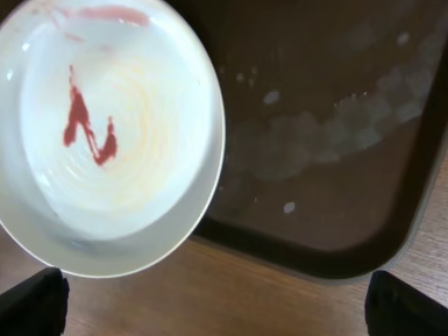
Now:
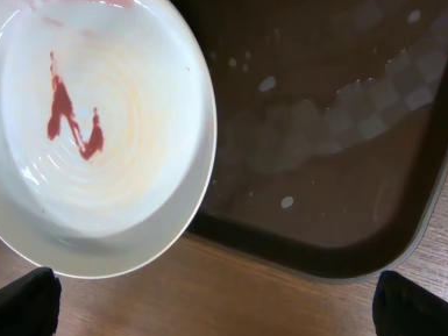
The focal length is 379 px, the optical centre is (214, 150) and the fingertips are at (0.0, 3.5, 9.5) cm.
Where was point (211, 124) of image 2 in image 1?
[219, 133]
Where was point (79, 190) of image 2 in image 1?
[92, 194]
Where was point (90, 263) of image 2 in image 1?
[99, 263]
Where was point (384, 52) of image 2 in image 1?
[377, 70]
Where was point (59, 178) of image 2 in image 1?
[73, 183]
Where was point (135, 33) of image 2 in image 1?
[150, 49]
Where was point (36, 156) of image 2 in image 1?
[52, 161]
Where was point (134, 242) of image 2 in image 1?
[142, 244]
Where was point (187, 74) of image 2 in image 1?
[198, 87]
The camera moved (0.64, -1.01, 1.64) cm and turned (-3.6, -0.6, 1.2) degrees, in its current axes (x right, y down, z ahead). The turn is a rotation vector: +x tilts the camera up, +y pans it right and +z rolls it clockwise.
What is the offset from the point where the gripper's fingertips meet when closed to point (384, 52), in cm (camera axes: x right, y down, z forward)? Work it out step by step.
In image 1: (377, 70)
Lens distortion: small
With the camera's turn undone = (377, 70) rotated by (3.6, 0.6, -1.2) degrees = (382, 41)
Disparity in y = 41 - 52 = -11 px
Pixels from centre = 41 - 150 = -109 px
Depth = (focal length * move down - pixels from centre * move ahead) / disparity = (379 * (-1.01) - (-109) * 1.64) / (-11) = (-382.79 - (-178.76)) / (-11) = -204.03 / (-11) = 18.5 cm
Right of the camera = (x - centre x) * depth / focal length = (384 - 214) * 18.5 / 379 = 8.3 cm
Down from the camera = (y - centre y) * depth / focal length = (52 - 150) * 18.5 / 379 = -4.8 cm
From the fingertips = (right, down, depth) - fingertips = (8.3, -4.8, 18.5) - (0.0, 3.5, 9.5) = (8.3, -8.3, 9.0) cm
Between the fingers? no
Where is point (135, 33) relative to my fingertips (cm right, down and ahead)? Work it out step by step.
In image 1: (150, 49)
Lens distortion: small
With the camera's turn undone = (150, 49) rotated by (3.6, 0.6, -1.2) degrees = (151, 25)
Disparity in x = 151 - 135 = 16 px
Pixels from centre = 151 - 214 = -63 px
Depth = (focal length * move right - pixels from centre * move ahead) / disparity = (379 * 0.64 - (-63) * 1.64) / 16 = (242.56 - (-103.32)) / 16 = 345.88 / 16 = 21.6 cm
Right of the camera = (x - centre x) * depth / focal length = (135 - 214) * 21.6 / 379 = -4.5 cm
Down from the camera = (y - centre y) * depth / focal length = (33 - 150) * 21.6 / 379 = -6.7 cm
From the fingertips = (right, down, depth) - fingertips = (-4.5, -6.7, 21.6) - (0.0, 3.5, 9.5) = (-4.5, -10.2, 12.1) cm
Between the fingers? no
